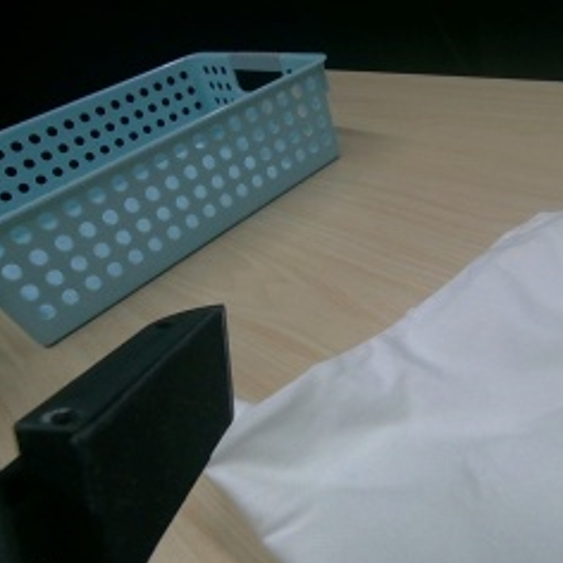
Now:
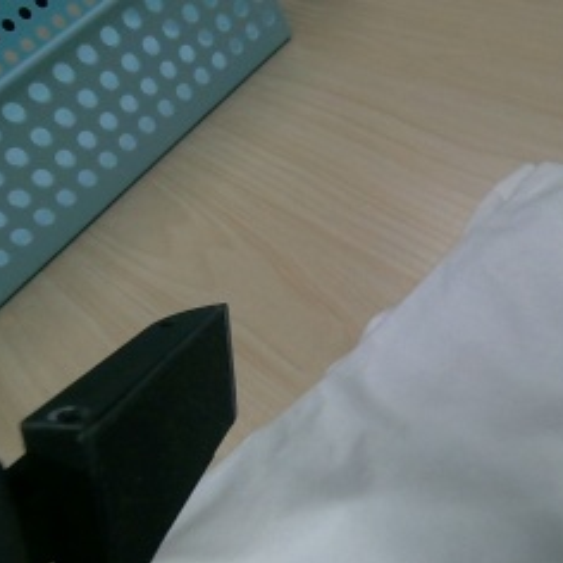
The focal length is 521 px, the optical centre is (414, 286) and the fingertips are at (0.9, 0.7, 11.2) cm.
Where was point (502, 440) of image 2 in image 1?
[517, 371]
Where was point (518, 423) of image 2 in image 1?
[528, 360]
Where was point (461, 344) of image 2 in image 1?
[482, 312]
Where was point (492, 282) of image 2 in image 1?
[505, 272]
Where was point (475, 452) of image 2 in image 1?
[494, 382]
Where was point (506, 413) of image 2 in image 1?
[518, 354]
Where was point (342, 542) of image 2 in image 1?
[383, 452]
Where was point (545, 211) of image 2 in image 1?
[543, 231]
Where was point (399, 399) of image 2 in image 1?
[433, 351]
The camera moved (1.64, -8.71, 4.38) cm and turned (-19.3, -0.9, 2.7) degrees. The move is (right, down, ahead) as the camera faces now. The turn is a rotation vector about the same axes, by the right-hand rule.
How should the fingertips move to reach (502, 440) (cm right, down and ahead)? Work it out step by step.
Match in image 1: (517, 371)
Lens distortion: small
Corrected for the turn = (517, 371) rotated by (19.3, 0.9, -2.7) degrees = (526, 189)
Disparity in y = 189 - 440 = -251 px
Pixels from centre = 189 - 286 = -97 px
Depth = (focal length * move down - pixels from centre * move ahead) / disparity = (521 * (-8.71) - (-97) * 4.38) / (-251) = (-4537.91 - (-424.86)) / (-251) = -4113.05 / (-251) = 16.4 cm
Right of the camera = (x - centre x) * depth / focal length = (502 - 414) * 16.4 / 521 = 2.8 cm
Down from the camera = (y - centre y) * depth / focal length = (440 - 286) * 16.4 / 521 = 4.8 cm
From the fingertips = (right, down, depth) - fingertips = (2.8, 4.8, 16.4) - (0.9, 0.7, 11.2) = (1.9, 4.1, 5.2) cm
Would closing now pinch that exact spot? no
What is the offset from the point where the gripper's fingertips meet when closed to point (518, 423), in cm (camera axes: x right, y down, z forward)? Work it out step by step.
Match in image 1: (528, 360)
Lens distortion: small
Corrected for the turn = (528, 360) rotated by (19.3, 0.9, -2.7) degrees = (537, 177)
Disparity in y = 177 - 423 = -246 px
Pixels from centre = 177 - 286 = -109 px
Depth = (focal length * move down - pixels from centre * move ahead) / disparity = (521 * (-8.71) - (-109) * 4.38) / (-246) = (-4537.91 - (-477.42)) / (-246) = -4060.49 / (-246) = 16.5 cm
Right of the camera = (x - centre x) * depth / focal length = (518 - 414) * 16.5 / 521 = 3.3 cm
Down from the camera = (y - centre y) * depth / focal length = (423 - 286) * 16.5 / 521 = 4.3 cm
From the fingertips = (right, down, depth) - fingertips = (3.3, 4.3, 16.5) - (0.9, 0.7, 11.2) = (2.4, 3.6, 5.3) cm
Would closing now pinch that exact spot? no
